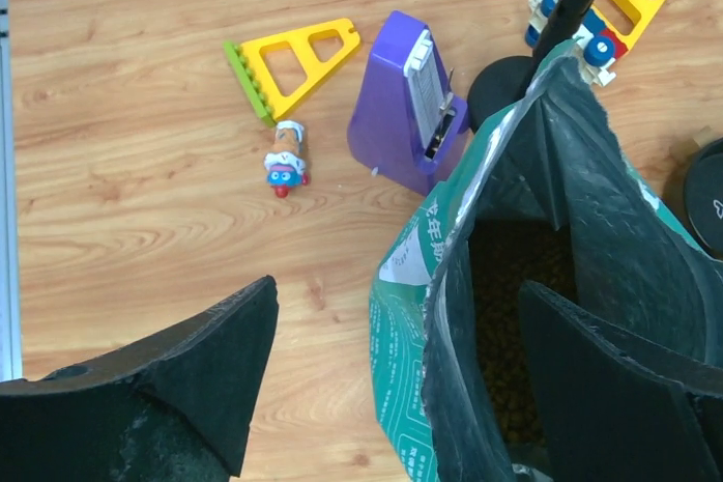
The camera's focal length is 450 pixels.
- the yellow triangle toy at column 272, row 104 left or right of hand: Left
- fingertip plane to the yellow triangle toy: 12.9 inches
